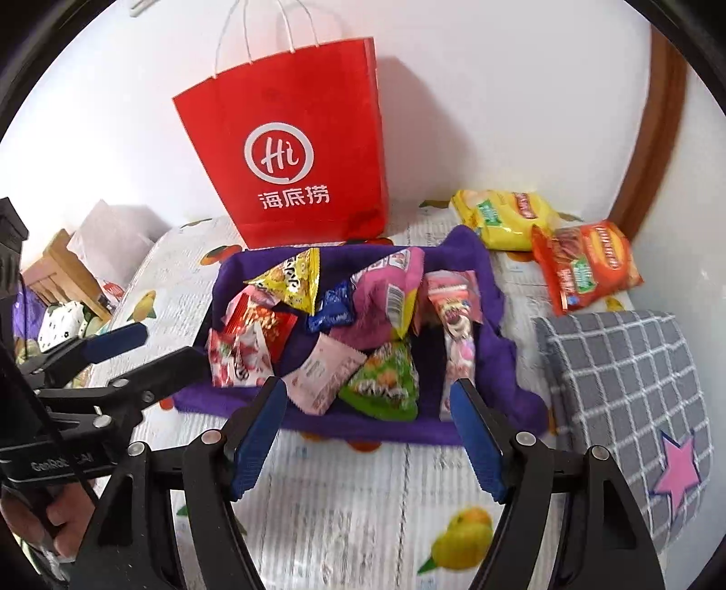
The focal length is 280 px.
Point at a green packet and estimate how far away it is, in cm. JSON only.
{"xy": [384, 388], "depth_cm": 22.5}
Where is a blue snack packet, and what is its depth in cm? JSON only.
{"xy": [336, 308], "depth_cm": 28.8}
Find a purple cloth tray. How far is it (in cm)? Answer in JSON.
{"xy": [462, 250], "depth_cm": 31.3}
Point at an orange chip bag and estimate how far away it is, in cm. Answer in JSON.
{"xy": [586, 263], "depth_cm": 26.9}
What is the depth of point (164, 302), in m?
0.360
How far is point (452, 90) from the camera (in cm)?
28.4
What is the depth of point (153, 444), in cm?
22.9
